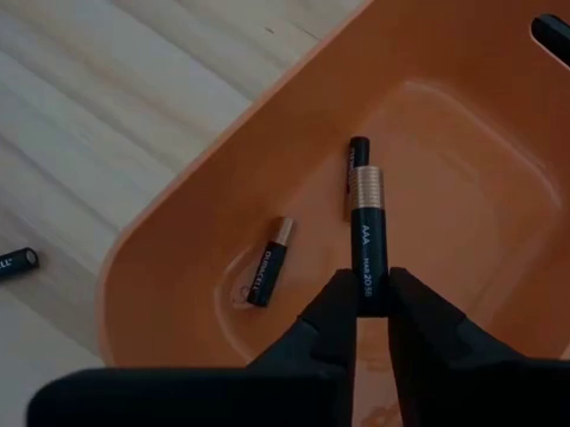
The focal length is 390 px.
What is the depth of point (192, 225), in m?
0.135
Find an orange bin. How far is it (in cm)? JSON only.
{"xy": [537, 165], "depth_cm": 20.5}
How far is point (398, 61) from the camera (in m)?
0.193
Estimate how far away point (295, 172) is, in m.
0.187
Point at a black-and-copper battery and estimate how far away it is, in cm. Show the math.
Location: (272, 255)
Edges: (256, 305), (285, 217)
Size in pixels = √((285 − 256)² + (305 − 217)²) = 93 px
Actual size ≈ 4.2 cm
Distance = focal length × actual size ÷ size in pixels = 390 × 4.2 ÷ 93 = 17.6 cm
